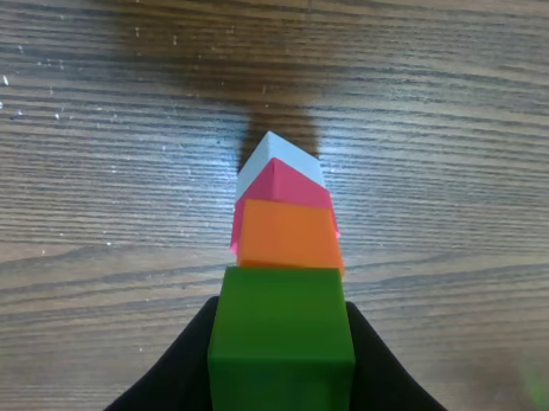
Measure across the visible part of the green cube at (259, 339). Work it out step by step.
Real size ≈ 2.6 cm
Opposite edges: (211, 339), (350, 339)
Size in pixels = 350 - 211 = 139 px
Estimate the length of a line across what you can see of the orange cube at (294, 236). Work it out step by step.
Real size ≈ 2.6 cm
Opposite edges: (241, 232), (336, 240)
Size in pixels = sqrt((336 - 241)^2 + (240 - 232)^2) = 95 px
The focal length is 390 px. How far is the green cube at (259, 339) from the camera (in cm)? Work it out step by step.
Depth = focal length * real size / size in pixels = 390 * 2.6 / 139 = 7.3 cm
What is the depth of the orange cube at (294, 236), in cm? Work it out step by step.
Depth = focal length * real size / size in pixels = 390 * 2.6 / 95 = 10.7 cm
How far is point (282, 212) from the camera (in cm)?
11.0
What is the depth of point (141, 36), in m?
0.137
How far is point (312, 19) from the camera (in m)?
0.136
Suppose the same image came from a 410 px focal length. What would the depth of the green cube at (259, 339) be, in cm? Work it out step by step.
Depth = focal length * real size / size in pixels = 410 * 2.6 / 139 = 7.7 cm
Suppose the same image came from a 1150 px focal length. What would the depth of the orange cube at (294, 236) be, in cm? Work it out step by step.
Depth = focal length * real size / size in pixels = 1150 * 2.6 / 95 = 31.5 cm
